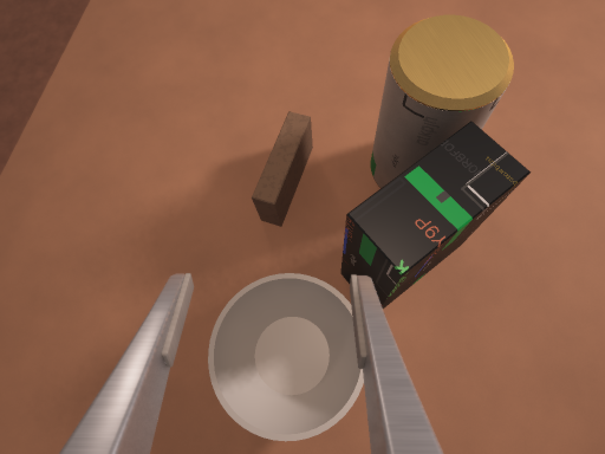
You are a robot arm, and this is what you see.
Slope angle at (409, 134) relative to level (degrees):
90
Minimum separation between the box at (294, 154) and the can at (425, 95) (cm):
5.0
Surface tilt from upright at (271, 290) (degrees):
28
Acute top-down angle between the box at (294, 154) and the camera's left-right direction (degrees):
71
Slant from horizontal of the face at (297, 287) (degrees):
62
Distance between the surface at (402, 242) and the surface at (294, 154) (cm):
13.1
